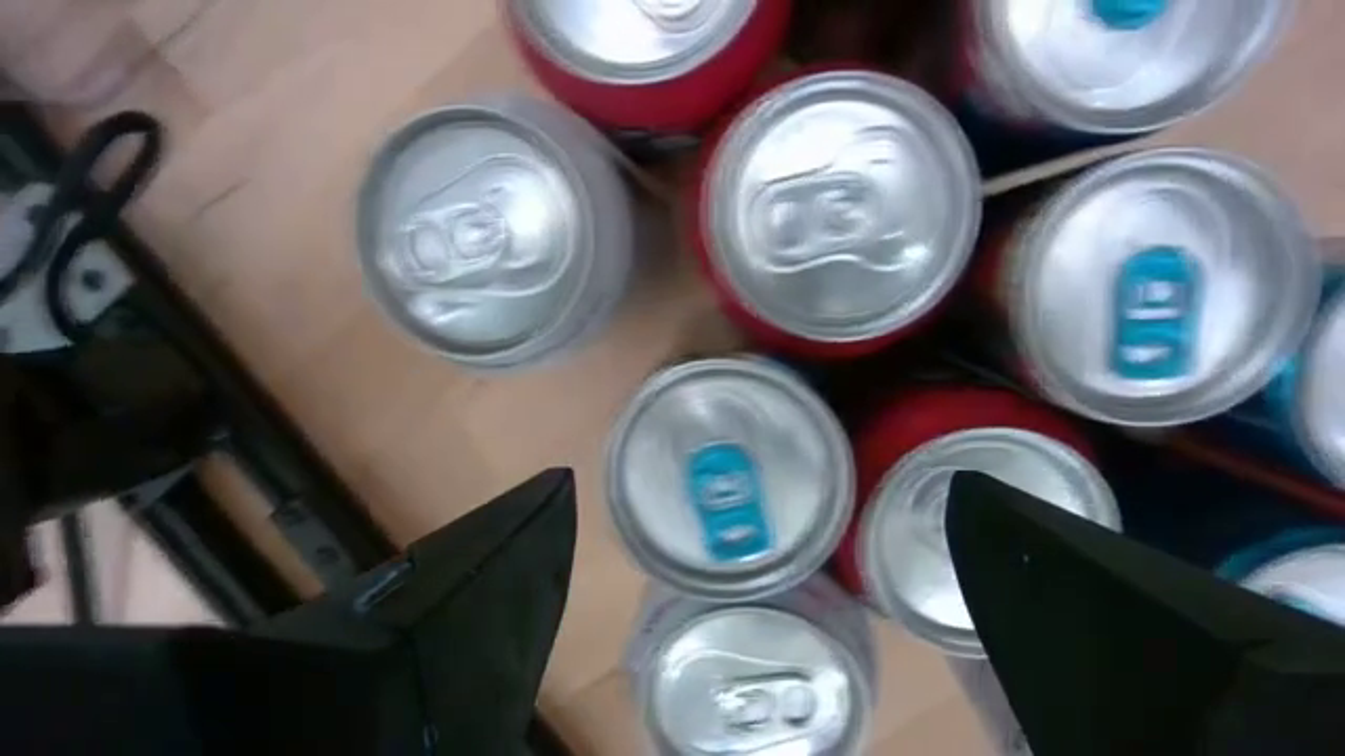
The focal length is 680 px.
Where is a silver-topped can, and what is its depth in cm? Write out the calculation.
Location: (837, 196)
Edge pixels: (710, 276), (968, 147)
Size in the image = √((968 − 710)² + (276 − 147)²) = 288 px
Physical size ≈ 5.8 cm
Distance = focal length × physical size ÷ size in the image = 680 × 5.8 ÷ 288 = 13.7 cm
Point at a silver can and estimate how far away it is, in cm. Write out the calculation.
Location: (1161, 265)
Edge pixels: (1115, 162), (1210, 414)
Size in the image = √((1210 − 1115)² + (414 − 162)²) = 269 px
Physical size ≈ 5.2 cm
Distance = focal length × physical size ÷ size in the image = 680 × 5.2 ÷ 269 = 13.1 cm
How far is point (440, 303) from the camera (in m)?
0.15
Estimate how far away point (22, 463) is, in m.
0.21
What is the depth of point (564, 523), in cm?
10.0
